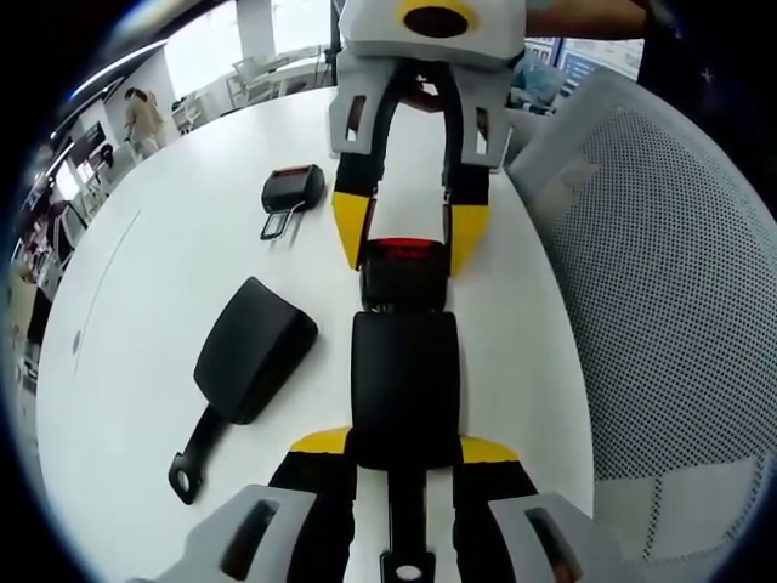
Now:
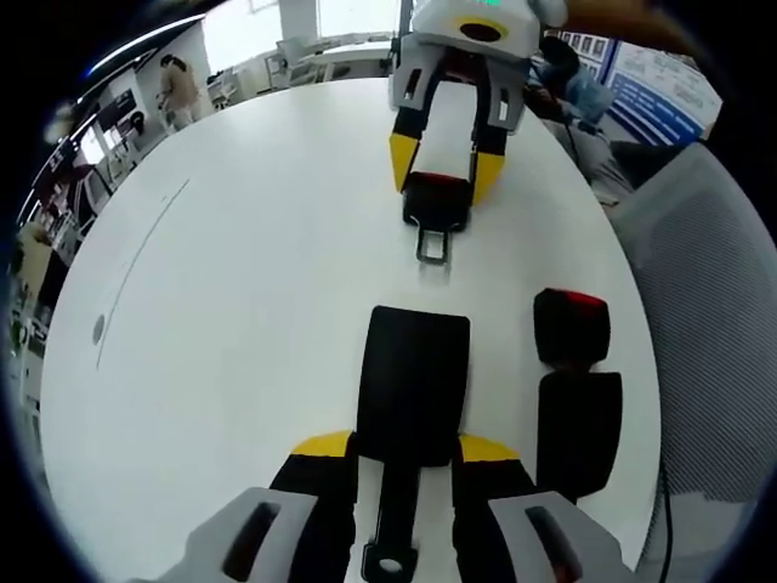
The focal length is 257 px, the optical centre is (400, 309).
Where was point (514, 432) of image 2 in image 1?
[339, 389]
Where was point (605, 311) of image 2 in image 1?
[440, 251]
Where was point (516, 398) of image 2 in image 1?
[342, 354]
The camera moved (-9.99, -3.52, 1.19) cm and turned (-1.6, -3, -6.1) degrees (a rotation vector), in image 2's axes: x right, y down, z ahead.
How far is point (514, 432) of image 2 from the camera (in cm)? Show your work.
Match in image 1: (339, 389)
Lens distortion: too large to triangulate
Estimated depth ≈ 13.0 cm
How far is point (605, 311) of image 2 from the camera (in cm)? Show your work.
Match in image 1: (440, 251)
Lens distortion: too large to triangulate
Estimated depth ≈ 12.9 cm
